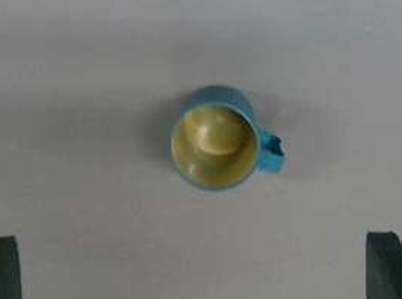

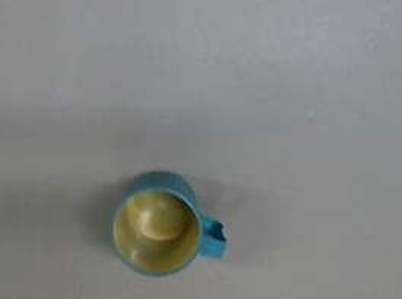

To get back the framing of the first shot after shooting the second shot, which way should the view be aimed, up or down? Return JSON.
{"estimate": "down"}
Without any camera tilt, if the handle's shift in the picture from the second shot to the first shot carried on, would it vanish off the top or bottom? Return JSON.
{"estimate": "top"}
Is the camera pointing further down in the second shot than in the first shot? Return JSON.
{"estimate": "no"}
